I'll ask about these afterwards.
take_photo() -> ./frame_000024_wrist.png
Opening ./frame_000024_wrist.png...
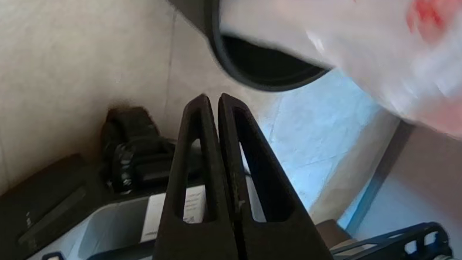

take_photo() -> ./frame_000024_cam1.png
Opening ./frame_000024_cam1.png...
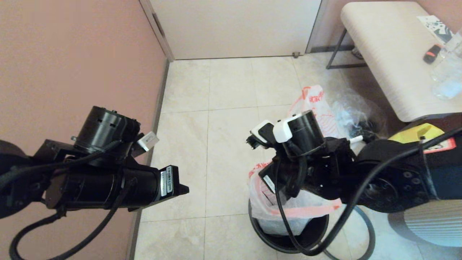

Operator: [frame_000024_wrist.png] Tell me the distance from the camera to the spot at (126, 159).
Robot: 0.470 metres.
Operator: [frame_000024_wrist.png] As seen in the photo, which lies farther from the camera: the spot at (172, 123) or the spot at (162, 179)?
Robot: The spot at (172, 123).
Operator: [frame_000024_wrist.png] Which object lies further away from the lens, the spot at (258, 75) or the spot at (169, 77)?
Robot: The spot at (169, 77).
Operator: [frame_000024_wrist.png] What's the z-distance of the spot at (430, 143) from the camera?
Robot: 1.177 metres.
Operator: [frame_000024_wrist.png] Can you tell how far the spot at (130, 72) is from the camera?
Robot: 0.632 metres.
